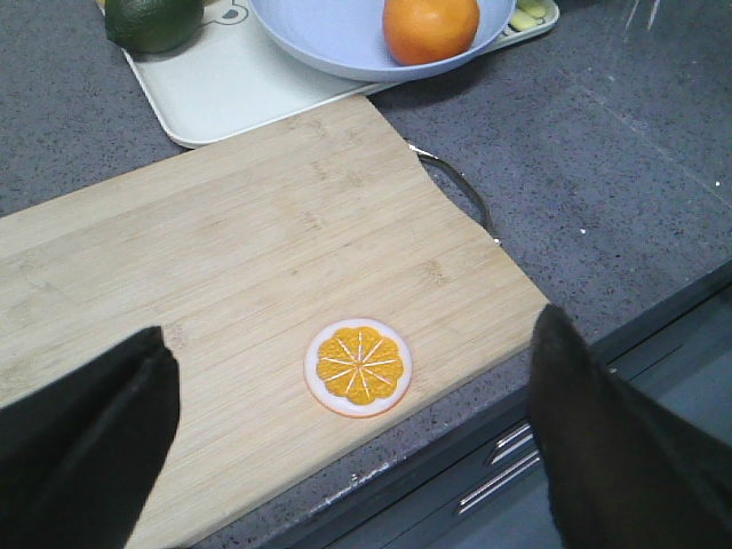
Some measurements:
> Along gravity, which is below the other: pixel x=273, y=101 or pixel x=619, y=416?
pixel x=273, y=101
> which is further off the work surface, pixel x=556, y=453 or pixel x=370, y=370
pixel x=556, y=453
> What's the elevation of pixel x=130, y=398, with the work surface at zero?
214 mm
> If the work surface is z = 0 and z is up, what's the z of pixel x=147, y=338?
211 mm
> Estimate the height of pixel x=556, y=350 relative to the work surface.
208 mm
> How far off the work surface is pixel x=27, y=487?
227 mm
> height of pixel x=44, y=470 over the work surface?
225 mm
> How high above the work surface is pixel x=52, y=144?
0 mm
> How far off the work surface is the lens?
297 mm
